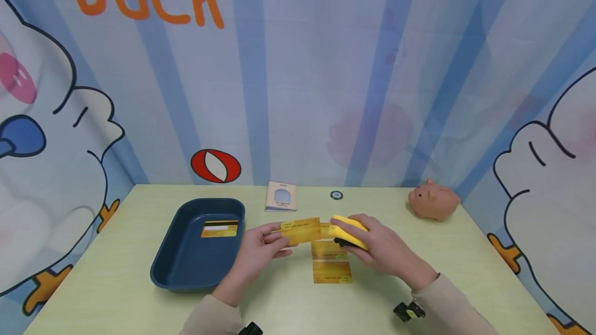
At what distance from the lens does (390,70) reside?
541mm

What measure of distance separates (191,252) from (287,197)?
0.286 metres

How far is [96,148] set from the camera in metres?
0.584

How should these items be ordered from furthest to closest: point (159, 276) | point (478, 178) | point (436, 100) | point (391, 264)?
point (478, 178) → point (436, 100) → point (159, 276) → point (391, 264)

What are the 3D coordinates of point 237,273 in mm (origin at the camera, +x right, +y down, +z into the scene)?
(-102, 195, 401)

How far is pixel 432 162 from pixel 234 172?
59.6cm

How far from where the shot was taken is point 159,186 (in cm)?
70.6

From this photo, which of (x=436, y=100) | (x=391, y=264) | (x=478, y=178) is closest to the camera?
(x=391, y=264)

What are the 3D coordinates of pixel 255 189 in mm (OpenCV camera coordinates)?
(-131, 74, 732)

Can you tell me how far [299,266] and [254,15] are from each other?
0.582 metres

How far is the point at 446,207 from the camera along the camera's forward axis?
646 mm

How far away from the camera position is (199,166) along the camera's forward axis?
0.696 m

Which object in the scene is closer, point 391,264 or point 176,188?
point 391,264

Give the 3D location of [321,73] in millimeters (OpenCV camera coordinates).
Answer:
(49, -230, 529)

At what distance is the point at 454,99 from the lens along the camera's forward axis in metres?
0.600

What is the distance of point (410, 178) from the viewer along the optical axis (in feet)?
2.511

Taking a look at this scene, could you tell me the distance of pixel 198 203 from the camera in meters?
0.615

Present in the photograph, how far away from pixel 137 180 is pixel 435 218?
87.6 centimetres

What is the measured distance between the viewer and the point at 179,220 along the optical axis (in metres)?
0.576

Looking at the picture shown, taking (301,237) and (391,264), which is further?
(301,237)

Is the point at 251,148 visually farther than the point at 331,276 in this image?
Yes

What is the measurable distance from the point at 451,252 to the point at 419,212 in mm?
129

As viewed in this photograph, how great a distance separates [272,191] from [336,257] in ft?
0.877
